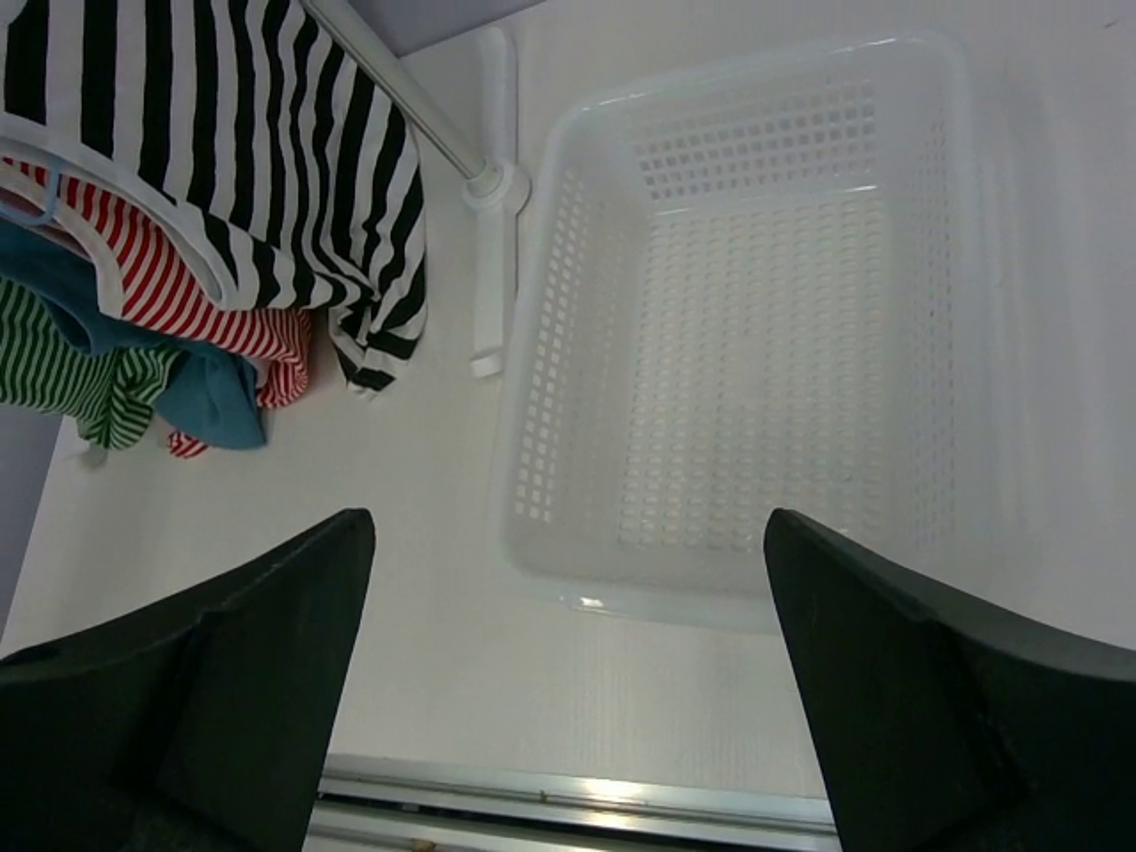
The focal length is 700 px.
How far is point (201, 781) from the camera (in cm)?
8.2
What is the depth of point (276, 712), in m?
0.10
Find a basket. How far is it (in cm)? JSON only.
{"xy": [755, 300], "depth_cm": 49.5}
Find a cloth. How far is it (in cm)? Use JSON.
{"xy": [226, 114], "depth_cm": 49.8}
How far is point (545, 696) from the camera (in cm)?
47.8
